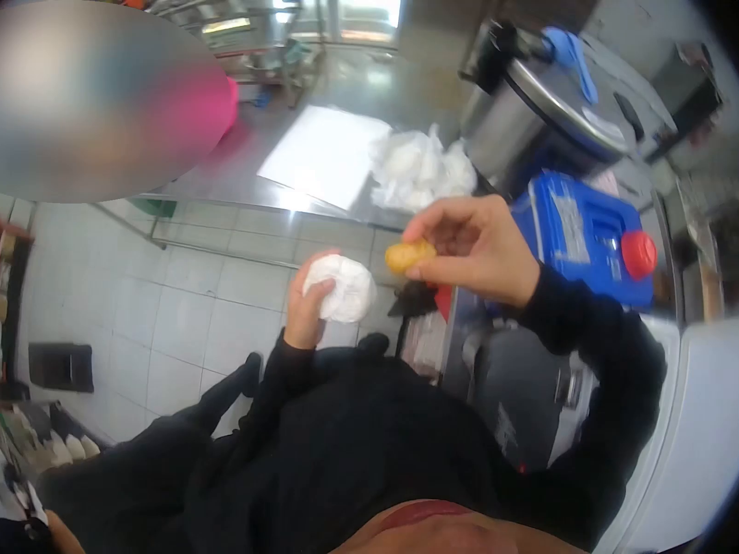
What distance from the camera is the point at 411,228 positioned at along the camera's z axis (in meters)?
0.208

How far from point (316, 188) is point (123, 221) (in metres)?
1.443

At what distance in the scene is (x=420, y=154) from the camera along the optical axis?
58.4 centimetres

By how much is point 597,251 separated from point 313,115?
74.8 cm

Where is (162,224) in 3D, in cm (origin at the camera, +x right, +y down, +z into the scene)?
(-125.6, -32.2, 137.8)

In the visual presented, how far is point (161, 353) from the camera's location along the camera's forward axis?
4.230 ft

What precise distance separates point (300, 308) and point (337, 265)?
0.070 metres

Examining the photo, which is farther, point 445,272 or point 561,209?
point 561,209

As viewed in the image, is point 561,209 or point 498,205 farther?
point 561,209

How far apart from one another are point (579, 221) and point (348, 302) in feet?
1.268

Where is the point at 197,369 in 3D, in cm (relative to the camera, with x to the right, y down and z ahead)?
(-92.8, 50.9, 127.9)

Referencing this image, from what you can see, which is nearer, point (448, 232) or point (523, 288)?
point (523, 288)

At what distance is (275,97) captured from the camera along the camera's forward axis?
2.166 ft

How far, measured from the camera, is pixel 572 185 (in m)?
0.381

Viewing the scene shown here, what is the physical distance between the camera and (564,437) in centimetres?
23.8

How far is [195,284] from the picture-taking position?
1.377 metres

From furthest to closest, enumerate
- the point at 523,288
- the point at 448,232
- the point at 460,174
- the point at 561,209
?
the point at 460,174 → the point at 561,209 → the point at 448,232 → the point at 523,288

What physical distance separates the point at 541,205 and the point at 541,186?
35 mm

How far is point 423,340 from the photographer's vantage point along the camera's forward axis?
125.2 cm

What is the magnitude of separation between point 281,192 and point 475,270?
0.578 meters

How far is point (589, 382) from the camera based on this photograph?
23.7cm

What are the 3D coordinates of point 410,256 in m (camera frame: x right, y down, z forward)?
(0.031, -0.015, 0.209)

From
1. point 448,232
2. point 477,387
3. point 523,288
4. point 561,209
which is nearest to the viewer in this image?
point 523,288
